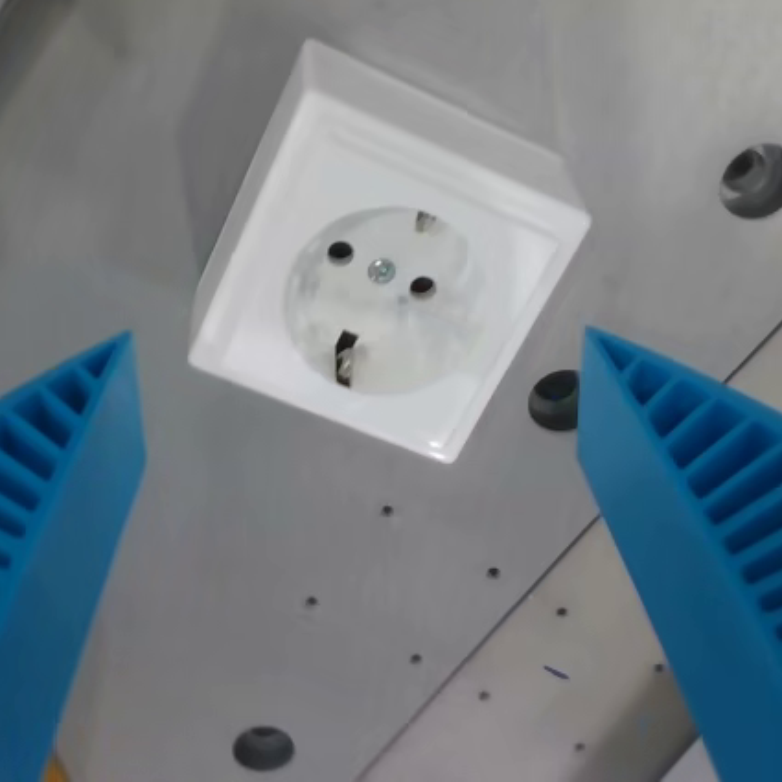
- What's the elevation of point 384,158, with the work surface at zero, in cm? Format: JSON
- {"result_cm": 4.9}
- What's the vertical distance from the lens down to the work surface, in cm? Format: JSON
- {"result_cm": 25.0}
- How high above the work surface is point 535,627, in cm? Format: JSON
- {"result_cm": 0.0}
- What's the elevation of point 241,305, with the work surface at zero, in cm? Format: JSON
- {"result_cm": 5.0}
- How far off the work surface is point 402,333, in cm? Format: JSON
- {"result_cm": 3.8}
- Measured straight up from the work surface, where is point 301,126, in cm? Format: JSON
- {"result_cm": 4.7}
